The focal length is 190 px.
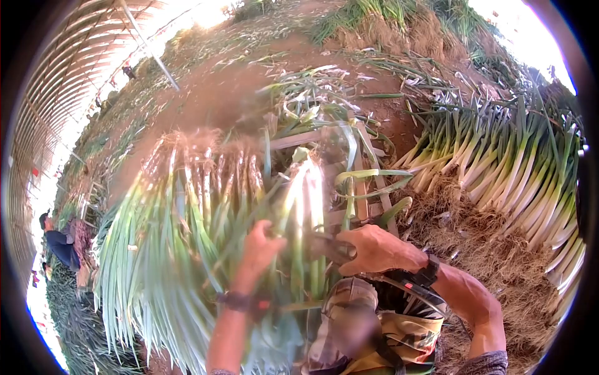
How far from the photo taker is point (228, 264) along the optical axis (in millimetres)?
464

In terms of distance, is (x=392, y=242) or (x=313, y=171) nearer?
(x=392, y=242)

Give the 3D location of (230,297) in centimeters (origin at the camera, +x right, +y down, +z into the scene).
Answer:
(-13.0, 19.2, 30.7)

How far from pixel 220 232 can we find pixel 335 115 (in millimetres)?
813

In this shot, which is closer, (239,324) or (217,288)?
(239,324)

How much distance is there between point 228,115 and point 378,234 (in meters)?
1.29

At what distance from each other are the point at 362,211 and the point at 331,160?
383 mm

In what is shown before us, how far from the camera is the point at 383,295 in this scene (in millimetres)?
470

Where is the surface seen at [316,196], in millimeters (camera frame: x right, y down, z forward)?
(50, 3, 579)

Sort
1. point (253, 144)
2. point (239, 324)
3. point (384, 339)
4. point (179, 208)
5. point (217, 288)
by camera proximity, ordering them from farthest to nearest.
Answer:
point (253, 144) > point (179, 208) > point (217, 288) > point (384, 339) > point (239, 324)

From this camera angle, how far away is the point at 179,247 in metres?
0.46

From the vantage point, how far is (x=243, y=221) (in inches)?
21.93

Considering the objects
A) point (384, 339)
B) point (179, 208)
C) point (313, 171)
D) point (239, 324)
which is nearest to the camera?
point (239, 324)

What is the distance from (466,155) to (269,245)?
2.515 ft

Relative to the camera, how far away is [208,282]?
1.443 ft

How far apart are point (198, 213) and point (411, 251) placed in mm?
541

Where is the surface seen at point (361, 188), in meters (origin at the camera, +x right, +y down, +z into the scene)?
(0.194, -0.022, 0.586)

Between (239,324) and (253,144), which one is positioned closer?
(239,324)

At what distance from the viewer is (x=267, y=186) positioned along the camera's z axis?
0.65 meters

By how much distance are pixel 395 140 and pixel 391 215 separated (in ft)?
1.98

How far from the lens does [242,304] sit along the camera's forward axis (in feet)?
0.99

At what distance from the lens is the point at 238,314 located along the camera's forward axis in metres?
0.29

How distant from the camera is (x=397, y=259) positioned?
10.79 inches
